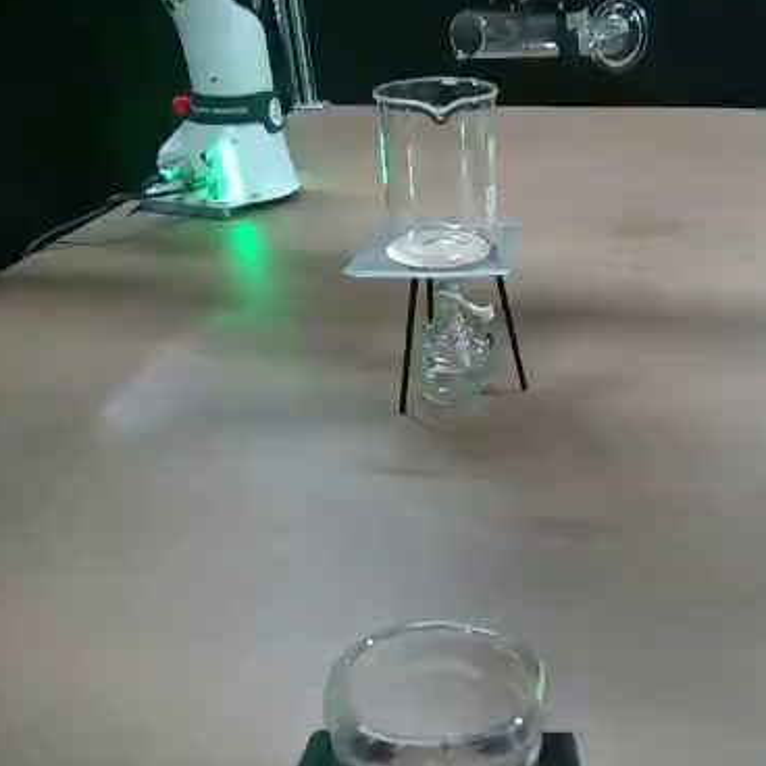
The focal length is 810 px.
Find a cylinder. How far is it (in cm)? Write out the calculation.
Pixel: (436, 119)
Edge pixels: (436, 78), (436, 267)
Size in the image = 267 - 78 = 189 px
Real size ≈ 13.6 cm
Depth = focal length × real size / size in the image = 810 × 13.6 / 189 = 58.3 cm
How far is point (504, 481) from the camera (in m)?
0.61
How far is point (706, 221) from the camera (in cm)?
107.2
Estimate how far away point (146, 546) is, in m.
0.56
